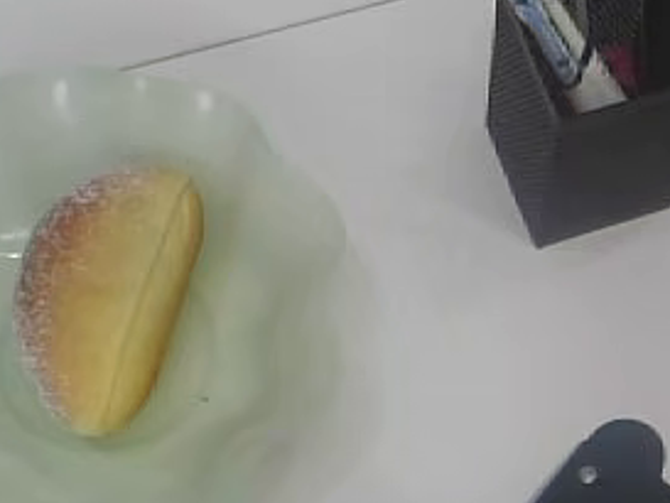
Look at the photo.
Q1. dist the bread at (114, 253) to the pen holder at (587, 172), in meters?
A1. The distance is about 0.195 meters.

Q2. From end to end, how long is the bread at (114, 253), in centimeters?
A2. 10.7 centimeters.

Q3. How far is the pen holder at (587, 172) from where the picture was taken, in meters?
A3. The depth is 0.505 meters.

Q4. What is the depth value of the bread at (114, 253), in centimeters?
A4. Looks like 48.2 centimeters.

